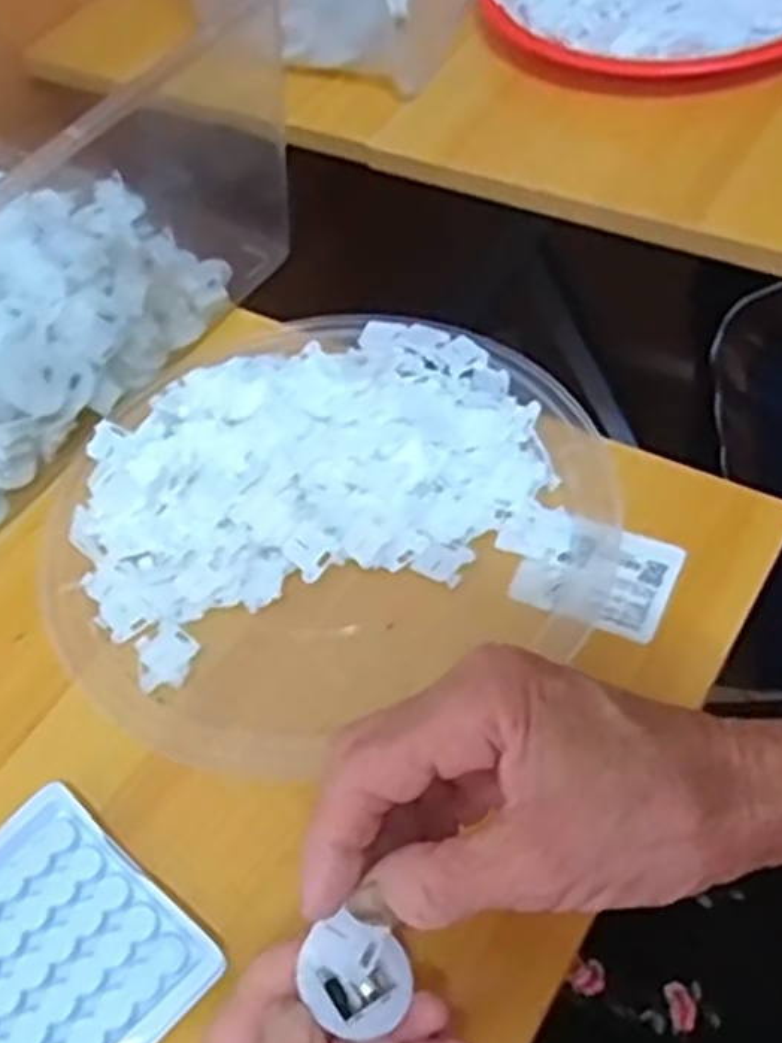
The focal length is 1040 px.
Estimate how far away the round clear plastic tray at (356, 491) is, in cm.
45.0
